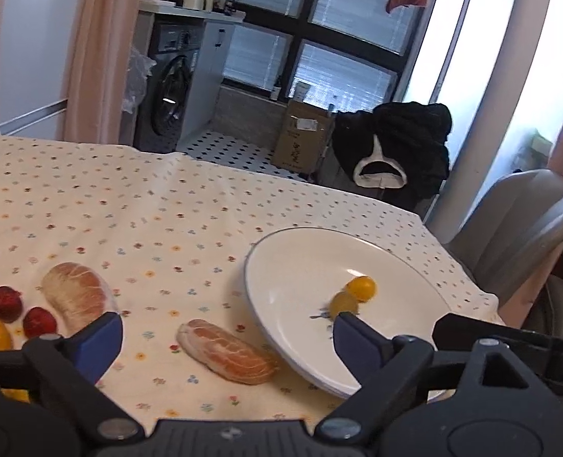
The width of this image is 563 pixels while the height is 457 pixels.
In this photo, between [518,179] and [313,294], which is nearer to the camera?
[313,294]

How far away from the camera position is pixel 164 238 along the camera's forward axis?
353mm

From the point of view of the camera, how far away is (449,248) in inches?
51.52

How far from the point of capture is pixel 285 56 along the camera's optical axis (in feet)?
8.61

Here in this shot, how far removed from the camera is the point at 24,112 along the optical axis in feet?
2.68

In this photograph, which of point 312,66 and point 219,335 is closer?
point 219,335

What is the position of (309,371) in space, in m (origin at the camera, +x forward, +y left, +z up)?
(0.226, -0.019, -0.089)

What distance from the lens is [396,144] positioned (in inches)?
47.57

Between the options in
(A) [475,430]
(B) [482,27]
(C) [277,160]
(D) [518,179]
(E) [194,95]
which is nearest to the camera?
(A) [475,430]

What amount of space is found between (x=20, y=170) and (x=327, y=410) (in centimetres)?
40.5

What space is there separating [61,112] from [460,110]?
1523 millimetres

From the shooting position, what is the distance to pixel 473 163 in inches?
48.58

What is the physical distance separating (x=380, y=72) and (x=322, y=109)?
552 mm

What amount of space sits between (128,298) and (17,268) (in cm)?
9.7

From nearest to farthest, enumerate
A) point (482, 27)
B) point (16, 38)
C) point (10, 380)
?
1. point (10, 380)
2. point (16, 38)
3. point (482, 27)

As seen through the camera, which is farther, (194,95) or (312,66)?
(312,66)

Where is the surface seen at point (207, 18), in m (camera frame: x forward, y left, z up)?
(1.833, 0.375, 1.155)

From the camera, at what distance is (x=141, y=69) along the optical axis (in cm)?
130.8

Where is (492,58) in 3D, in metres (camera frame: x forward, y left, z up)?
(1.114, -0.777, 0.595)

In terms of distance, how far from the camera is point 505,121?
3.661ft

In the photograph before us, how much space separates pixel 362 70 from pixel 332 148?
167.1cm

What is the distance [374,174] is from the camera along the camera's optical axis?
48.71 inches

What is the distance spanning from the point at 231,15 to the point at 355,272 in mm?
2583
